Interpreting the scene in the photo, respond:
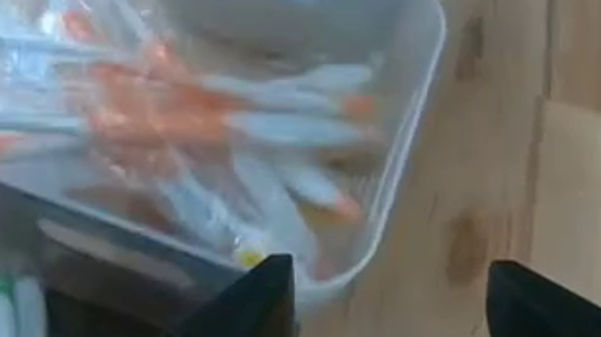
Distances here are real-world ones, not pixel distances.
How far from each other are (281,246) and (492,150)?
136 mm

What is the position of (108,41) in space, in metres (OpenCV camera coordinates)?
(-0.077, -0.051, 0.259)

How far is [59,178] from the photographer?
0.23 metres

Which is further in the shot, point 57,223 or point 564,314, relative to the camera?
point 57,223

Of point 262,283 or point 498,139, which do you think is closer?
point 262,283

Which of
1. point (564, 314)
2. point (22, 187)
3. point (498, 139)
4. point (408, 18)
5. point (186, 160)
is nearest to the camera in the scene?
point (564, 314)

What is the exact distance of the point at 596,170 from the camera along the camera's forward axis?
1.044 feet

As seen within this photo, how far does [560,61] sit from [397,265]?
16.1 centimetres

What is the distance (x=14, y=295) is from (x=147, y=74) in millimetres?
98

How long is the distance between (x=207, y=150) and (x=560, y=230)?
17.4 cm

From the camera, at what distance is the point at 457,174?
0.31 meters

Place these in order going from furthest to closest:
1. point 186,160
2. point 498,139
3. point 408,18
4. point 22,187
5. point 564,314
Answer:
1. point 498,139
2. point 408,18
3. point 186,160
4. point 22,187
5. point 564,314

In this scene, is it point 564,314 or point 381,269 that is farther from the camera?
point 381,269

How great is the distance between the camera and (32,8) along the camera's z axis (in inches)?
9.86

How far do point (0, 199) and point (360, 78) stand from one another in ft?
0.52

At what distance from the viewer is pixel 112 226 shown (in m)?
0.20

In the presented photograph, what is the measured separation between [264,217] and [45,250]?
0.08 meters

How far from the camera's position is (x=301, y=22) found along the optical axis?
11.73 inches

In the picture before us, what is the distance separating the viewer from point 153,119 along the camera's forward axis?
0.791 ft

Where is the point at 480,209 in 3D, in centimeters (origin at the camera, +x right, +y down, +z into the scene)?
(8.8, 2.0, 30.3)

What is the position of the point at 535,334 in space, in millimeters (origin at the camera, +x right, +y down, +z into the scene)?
(31, 22, 81)

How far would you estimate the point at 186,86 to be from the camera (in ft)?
0.85

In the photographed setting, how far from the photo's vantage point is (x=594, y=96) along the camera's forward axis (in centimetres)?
34.1
